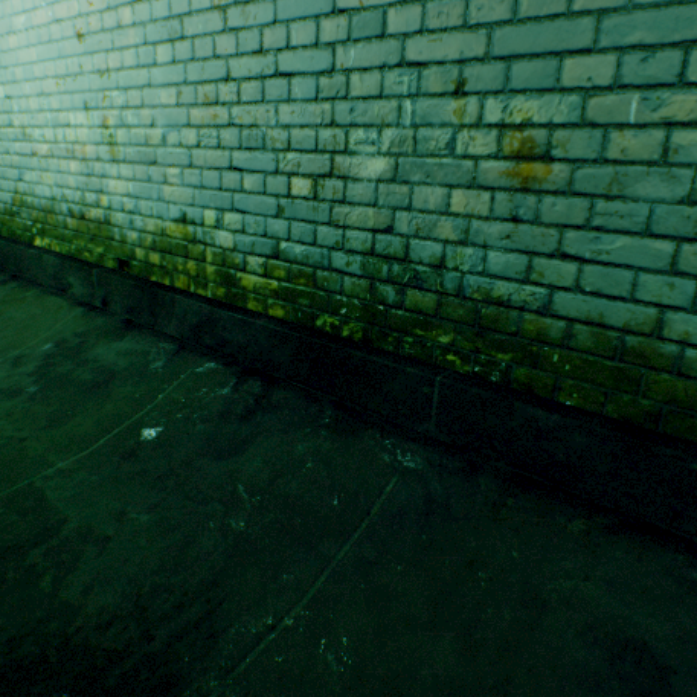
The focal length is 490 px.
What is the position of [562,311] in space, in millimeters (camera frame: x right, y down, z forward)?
(675, -115, 1467)

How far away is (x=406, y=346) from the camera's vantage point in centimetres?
190

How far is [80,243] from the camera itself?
11.6 feet

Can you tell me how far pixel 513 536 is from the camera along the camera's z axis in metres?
1.37

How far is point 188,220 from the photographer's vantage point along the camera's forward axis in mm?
2661

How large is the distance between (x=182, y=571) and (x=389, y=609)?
656 mm

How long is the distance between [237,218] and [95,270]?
4.40ft

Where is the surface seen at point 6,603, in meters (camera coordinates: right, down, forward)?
(-0.96, 0.72, 1.50)

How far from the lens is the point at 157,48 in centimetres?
250

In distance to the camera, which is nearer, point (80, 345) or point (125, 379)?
point (125, 379)

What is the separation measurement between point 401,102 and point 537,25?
1.62 ft

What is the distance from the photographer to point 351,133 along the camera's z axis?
1851mm

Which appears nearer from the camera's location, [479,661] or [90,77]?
[479,661]

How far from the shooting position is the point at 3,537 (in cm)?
175

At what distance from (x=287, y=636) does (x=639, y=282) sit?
1369mm

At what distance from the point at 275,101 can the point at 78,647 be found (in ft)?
6.49

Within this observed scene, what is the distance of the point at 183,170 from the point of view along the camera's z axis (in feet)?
8.49

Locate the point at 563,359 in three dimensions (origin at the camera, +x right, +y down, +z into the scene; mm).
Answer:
(693, 34, 1496)

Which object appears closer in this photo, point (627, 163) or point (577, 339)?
point (627, 163)

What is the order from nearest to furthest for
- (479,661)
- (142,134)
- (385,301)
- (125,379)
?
(479,661) < (385,301) < (125,379) < (142,134)

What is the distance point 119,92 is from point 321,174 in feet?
5.06

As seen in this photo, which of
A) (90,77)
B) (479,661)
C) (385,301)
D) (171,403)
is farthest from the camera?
(90,77)

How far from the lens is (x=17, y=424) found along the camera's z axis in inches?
94.5
